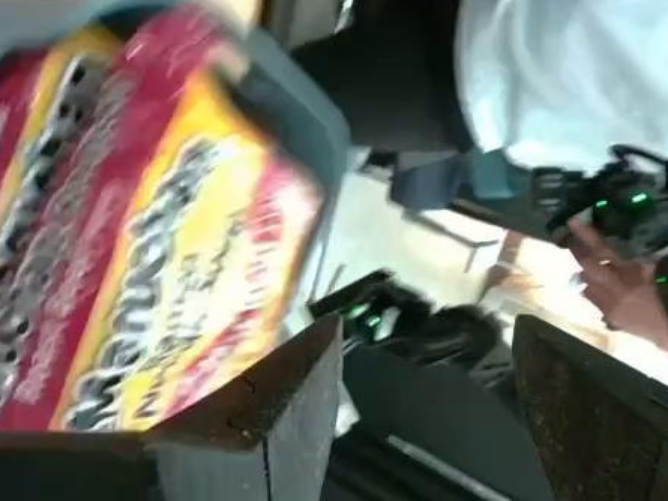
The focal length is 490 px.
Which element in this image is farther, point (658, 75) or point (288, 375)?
point (658, 75)

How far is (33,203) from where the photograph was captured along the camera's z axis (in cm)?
14.2

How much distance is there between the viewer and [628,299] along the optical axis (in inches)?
14.49

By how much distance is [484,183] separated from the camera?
5.115ft

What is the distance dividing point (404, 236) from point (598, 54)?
5.638ft

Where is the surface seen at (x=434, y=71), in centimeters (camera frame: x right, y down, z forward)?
(16.1, -28.5, 75.8)

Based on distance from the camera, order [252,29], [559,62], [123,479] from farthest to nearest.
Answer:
[559,62] > [252,29] > [123,479]

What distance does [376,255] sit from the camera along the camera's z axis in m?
2.445

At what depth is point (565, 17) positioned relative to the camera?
0.590 meters

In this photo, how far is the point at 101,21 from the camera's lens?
143mm

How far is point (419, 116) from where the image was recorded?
80.6 cm

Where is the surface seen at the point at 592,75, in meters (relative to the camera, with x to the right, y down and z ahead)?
(0.340, -0.231, 0.606)

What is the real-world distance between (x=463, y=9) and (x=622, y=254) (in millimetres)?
509

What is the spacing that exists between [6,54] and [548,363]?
6.10 inches

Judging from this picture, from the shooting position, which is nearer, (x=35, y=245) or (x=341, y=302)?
(x=35, y=245)

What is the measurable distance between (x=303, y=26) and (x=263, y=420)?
283mm

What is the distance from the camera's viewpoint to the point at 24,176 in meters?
0.140

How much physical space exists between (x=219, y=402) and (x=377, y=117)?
81.4 centimetres

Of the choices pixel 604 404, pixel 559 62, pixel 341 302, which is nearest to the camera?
pixel 604 404

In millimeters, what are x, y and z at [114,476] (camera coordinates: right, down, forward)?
(-16, 17, 38)

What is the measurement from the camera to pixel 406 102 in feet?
2.622

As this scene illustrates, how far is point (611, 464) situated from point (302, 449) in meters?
0.044

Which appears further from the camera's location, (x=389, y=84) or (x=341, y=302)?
(x=389, y=84)
